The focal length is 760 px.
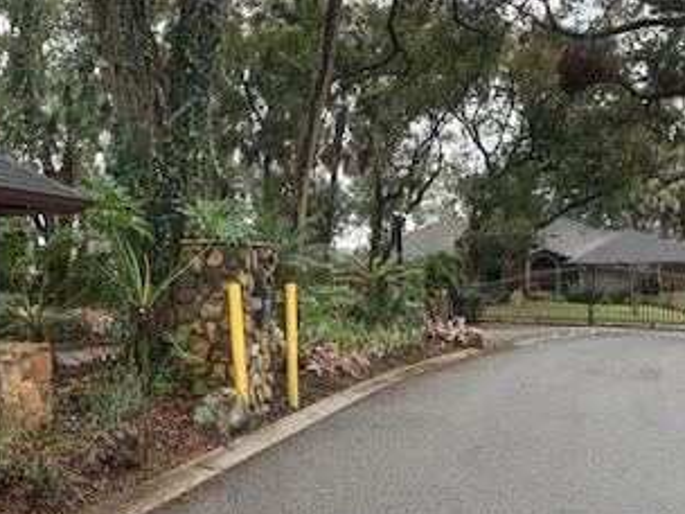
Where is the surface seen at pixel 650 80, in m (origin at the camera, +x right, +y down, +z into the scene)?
(7.23, -4.21, 19.02)

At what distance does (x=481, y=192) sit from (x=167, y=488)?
2340cm

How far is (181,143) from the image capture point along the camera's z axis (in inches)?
310

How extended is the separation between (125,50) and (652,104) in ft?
53.7

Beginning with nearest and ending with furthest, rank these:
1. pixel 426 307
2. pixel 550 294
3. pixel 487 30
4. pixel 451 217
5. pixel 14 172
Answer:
pixel 14 172 < pixel 426 307 < pixel 487 30 < pixel 550 294 < pixel 451 217

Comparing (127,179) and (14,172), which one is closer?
(14,172)

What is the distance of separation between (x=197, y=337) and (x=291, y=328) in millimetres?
1059

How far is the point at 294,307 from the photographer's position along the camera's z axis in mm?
7874

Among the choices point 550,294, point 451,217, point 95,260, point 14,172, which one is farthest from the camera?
point 451,217

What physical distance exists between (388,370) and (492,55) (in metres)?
10.5

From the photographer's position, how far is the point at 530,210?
26762mm

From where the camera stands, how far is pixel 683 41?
18320mm

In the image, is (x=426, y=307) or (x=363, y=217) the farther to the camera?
(x=363, y=217)

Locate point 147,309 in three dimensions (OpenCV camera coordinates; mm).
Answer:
(-1896, 512, 7189)

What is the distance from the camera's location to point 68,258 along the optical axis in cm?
1003

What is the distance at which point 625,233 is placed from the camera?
4045 cm

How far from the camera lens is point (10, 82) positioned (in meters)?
15.5

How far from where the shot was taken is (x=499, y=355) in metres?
13.5

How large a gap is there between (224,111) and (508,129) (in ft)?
34.3

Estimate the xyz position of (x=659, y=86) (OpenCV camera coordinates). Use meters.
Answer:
(7.40, -4.02, 18.91)

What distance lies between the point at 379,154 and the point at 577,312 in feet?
27.1

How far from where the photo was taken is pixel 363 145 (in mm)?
23979

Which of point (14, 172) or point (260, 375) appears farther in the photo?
point (260, 375)
